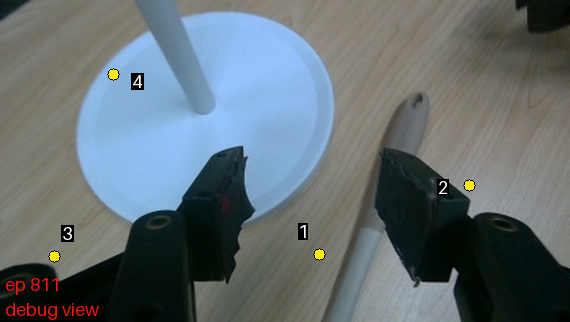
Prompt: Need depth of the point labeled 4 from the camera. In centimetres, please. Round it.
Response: 25

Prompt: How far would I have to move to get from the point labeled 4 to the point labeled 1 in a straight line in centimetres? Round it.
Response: 23

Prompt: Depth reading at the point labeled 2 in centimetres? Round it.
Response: 21

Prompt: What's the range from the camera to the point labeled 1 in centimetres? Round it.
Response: 20

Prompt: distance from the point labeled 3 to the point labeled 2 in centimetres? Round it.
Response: 30

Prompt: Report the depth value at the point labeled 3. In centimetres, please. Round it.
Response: 20

